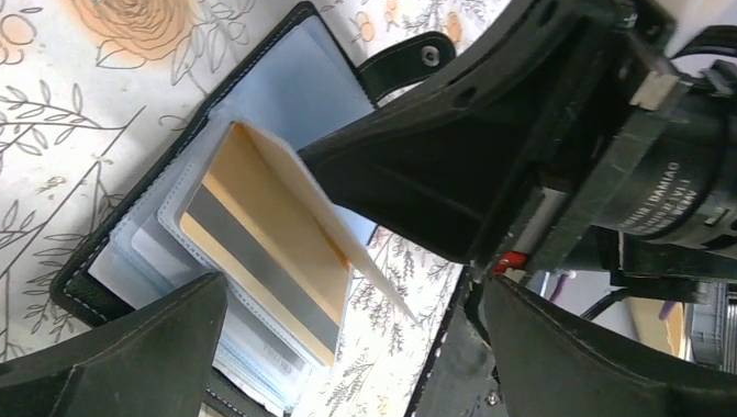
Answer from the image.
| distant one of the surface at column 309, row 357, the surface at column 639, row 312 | surface at column 639, row 312 |
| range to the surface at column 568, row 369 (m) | 0.09 |
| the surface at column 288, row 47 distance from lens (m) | 0.20 |
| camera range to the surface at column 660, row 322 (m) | 0.64 |
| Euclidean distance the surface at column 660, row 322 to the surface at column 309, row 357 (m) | 0.64 |
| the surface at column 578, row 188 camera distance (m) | 0.14 |
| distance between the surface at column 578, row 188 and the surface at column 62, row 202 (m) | 0.15 |
